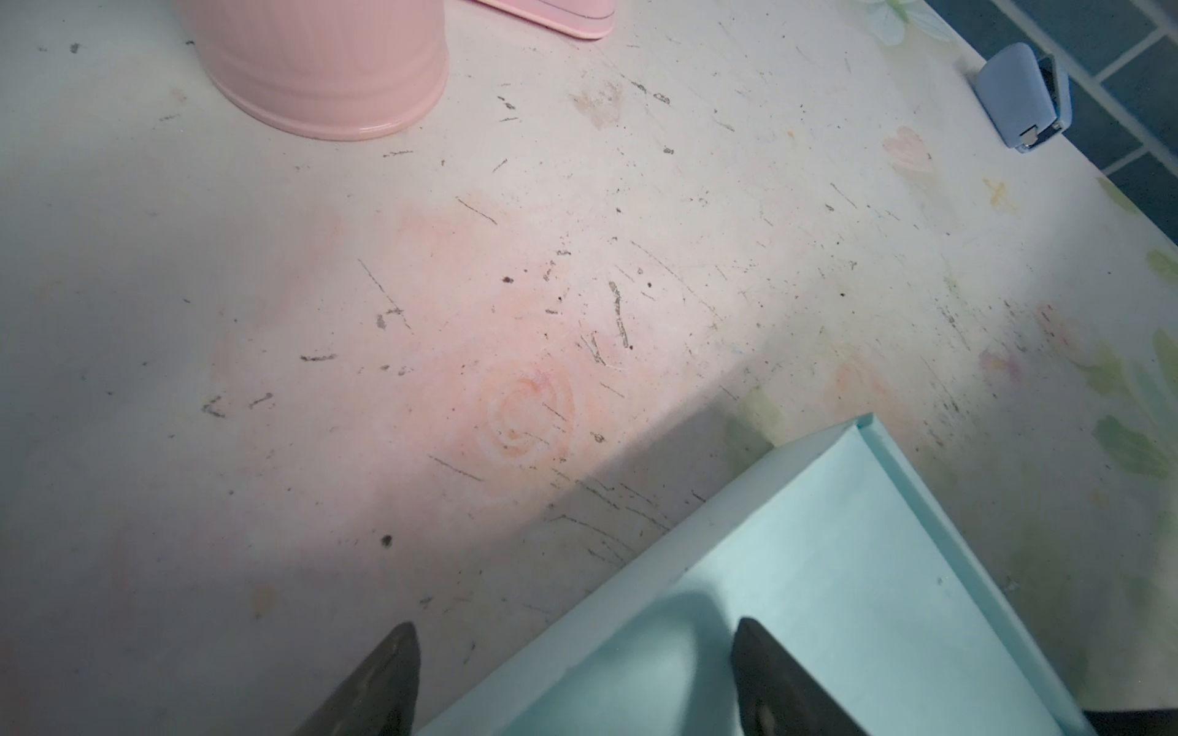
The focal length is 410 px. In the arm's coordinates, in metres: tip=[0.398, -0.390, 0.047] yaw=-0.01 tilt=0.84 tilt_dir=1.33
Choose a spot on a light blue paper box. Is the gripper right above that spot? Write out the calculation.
Light blue paper box: at (824, 548)
Spot straight below the gripper: (540, 621)
Offset right in the picture ≈ 0.069 m
Offset up in the picture ≈ 0.019 m
Picture right, in the arm's axes = (cos(yaw), sin(yaw)) = (cos(-0.01), sin(-0.01)) = (1.000, -0.010)
Picture up, in the arm's axes = (-sin(yaw), cos(yaw)) = (0.010, 1.000)
Move = offset right × picture right + offset up × picture up = 0.069 × (1.000, -0.010) + 0.019 × (0.010, 1.000) = (0.069, 0.018) m
Goal = tip + move = (0.398, -0.390) + (0.069, 0.018) = (0.467, -0.372) m
Length of the move = √(0.069² + 0.018²) = 0.071 m
Lined up (within 0.02 m)? 0.071 ≥ 0.02, so no
